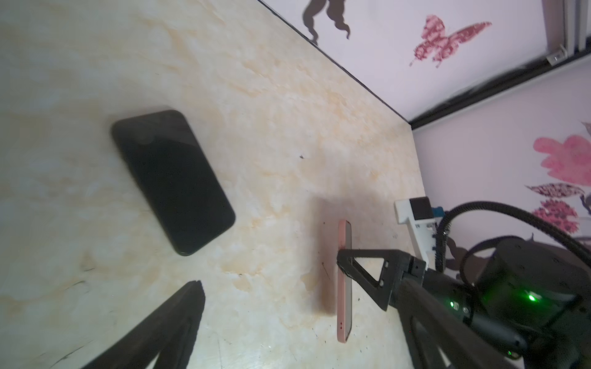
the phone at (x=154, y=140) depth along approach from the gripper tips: 16.1 centimetres.
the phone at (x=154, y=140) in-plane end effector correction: 15.7 centimetres to the left, 1.8 centimetres up.
